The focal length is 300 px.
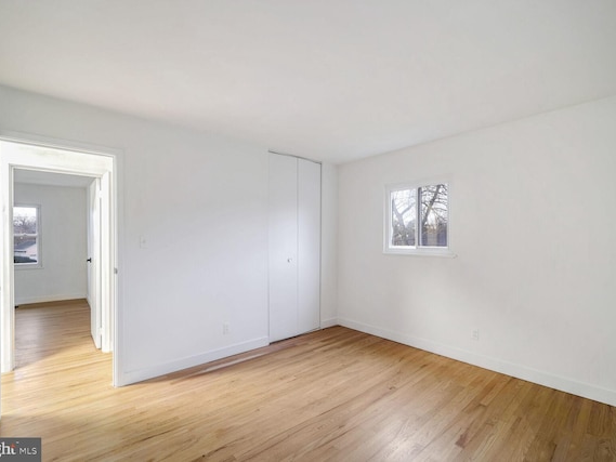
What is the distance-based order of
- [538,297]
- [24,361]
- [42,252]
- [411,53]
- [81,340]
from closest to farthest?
[411,53] < [538,297] < [24,361] < [81,340] < [42,252]

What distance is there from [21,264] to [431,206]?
7975 mm

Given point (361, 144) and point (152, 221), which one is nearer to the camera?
point (152, 221)

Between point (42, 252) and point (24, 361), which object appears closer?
point (24, 361)

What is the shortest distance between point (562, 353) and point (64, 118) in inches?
189

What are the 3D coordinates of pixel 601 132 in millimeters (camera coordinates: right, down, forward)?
(2467, -830, 2508)

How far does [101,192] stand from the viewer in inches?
149

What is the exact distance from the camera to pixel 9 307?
3133mm

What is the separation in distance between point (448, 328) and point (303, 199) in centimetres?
248

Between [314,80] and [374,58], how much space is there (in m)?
0.48

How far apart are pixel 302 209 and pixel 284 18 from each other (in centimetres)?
290

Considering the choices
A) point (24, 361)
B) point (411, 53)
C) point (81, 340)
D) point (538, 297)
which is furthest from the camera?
point (81, 340)

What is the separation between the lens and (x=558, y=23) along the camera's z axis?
163cm

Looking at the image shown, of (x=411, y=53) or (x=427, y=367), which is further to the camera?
(x=427, y=367)

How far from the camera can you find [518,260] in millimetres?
2951

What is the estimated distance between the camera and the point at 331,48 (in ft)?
6.09

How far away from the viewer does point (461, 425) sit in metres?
2.19

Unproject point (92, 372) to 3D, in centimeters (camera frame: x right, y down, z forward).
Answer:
(-218, 144, 311)

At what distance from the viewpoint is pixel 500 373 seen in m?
3.01

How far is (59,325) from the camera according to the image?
15.9 feet

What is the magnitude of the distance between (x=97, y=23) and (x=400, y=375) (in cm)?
354

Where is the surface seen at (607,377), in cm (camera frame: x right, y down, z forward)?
(247, 120, 246)

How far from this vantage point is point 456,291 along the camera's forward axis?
339 centimetres
